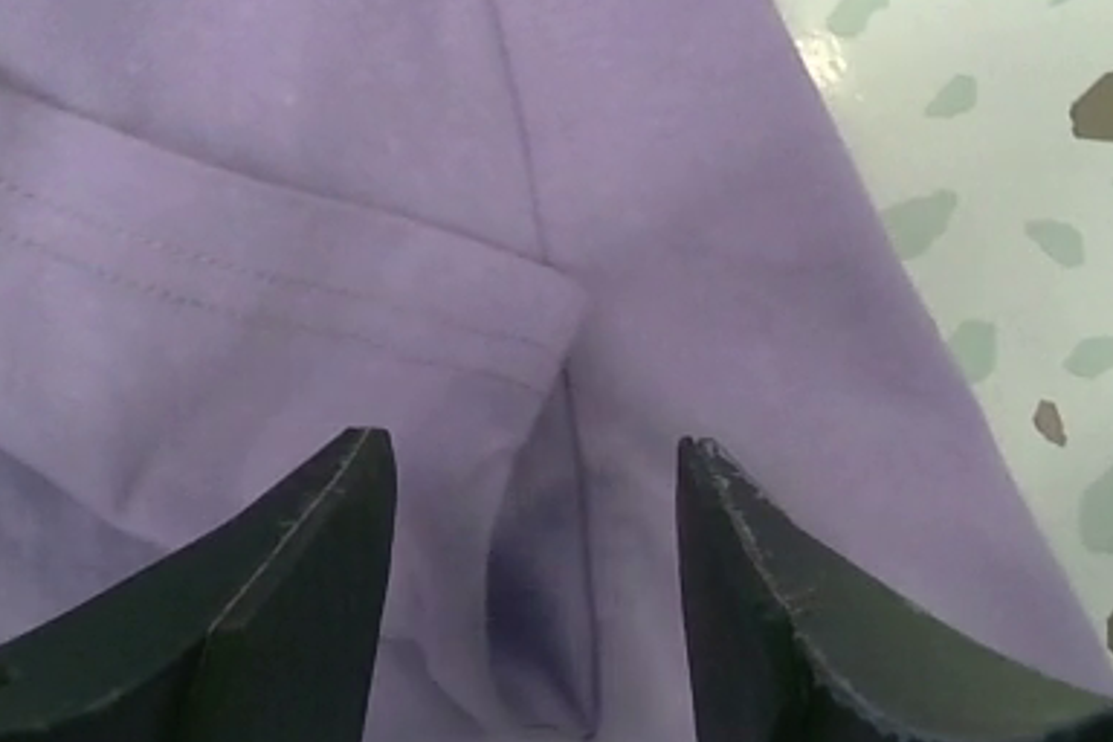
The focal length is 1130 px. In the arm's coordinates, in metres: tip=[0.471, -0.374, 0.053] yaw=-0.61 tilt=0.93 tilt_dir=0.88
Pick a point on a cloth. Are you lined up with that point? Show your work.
Cloth: pixel (218, 39)
Going straight down, the gripper lands at: (520, 447)
Error right in the image ≈ -0.048 m
Error up in the image ≈ 0.063 m
Image right, in the arm's axes = (cos(yaw), sin(yaw)) = (cos(-0.61), sin(-0.61)) = (0.820, -0.573)
Image up, in the arm's axes = (-sin(yaw), cos(yaw)) = (0.573, 0.820)
Move = error right × image right + error up × image up = -0.048 × (0.820, -0.573) + 0.063 × (0.573, 0.820) = (-0.003, 0.079) m
Goal = tip + move = (0.471, -0.374) + (-0.003, 0.079) = (0.468, -0.295) m
Distance to move = √((-0.003)² + 0.079²) = 0.079 m
Lined up (within 0.02 m)? 0.079 ≥ 0.02, so no
